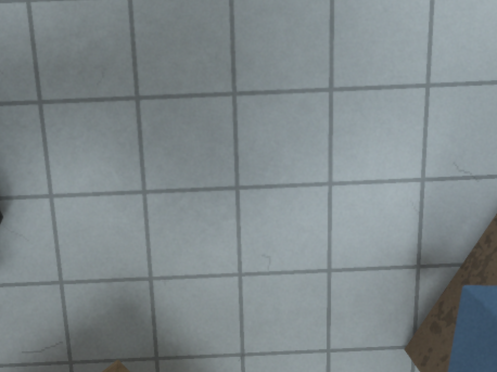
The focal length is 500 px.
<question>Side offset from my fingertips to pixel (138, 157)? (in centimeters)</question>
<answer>left: 1.7 cm</answer>
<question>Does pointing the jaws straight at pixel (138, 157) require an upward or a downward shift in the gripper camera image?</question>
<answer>up</answer>
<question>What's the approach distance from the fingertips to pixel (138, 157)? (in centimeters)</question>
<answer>3.0 cm</answer>
